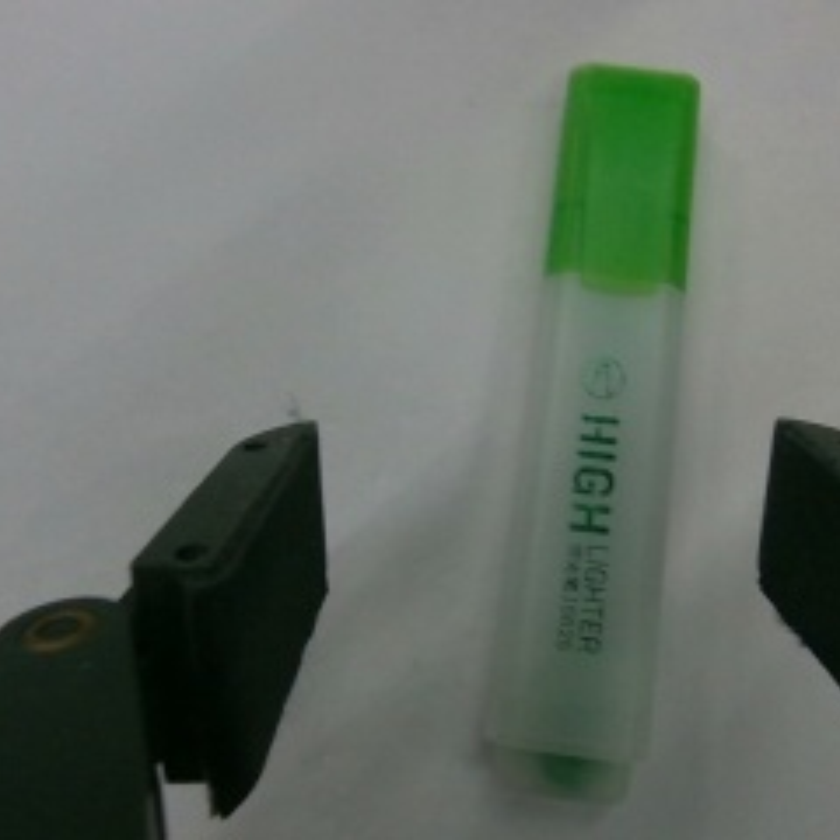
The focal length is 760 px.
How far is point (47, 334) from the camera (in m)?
0.14
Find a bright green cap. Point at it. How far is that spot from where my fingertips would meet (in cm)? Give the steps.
Where the fingertips would meet: at (547, 470), depth ≈ 11.4 cm
Bright green cap: at (624, 176), depth ≈ 13.1 cm
Ahead = object depth - fingertip depth = 13.1 - 11.4 = 1.7 cm
Right of the fingertips ≈ 1.5 cm
Down from the fingertips ≈ -5.0 cm
Total distance = √(ahead² + right² + down²) = √(1.7² + 1.5² + (-5.0)²) = 5.5 cm
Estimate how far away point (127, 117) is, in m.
0.15
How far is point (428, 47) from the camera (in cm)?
15.0
